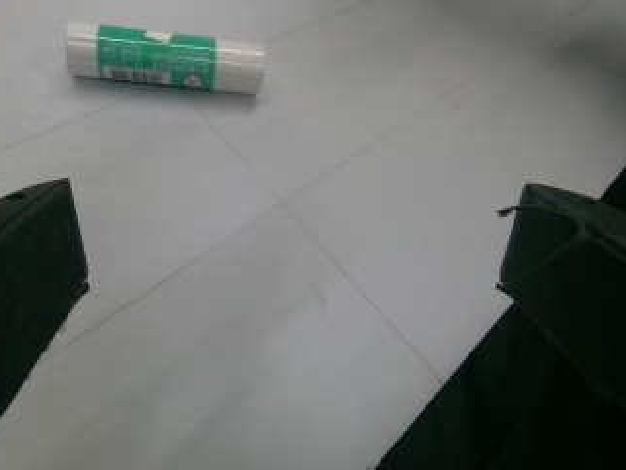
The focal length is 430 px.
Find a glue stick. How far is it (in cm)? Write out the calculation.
Location: (137, 55)
Endpoints: (64, 48), (263, 69)
Span in pixels = sqrt((263 - 64)**2 + (69 - 48)**2) = 200 px
Actual span ~ 9.5 cm
Depth = focal length * actual span / span in pixels = 430 * 9.5 / 200 = 20.4 cm
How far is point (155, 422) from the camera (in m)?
0.147
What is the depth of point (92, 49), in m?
0.198
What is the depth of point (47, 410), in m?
0.141
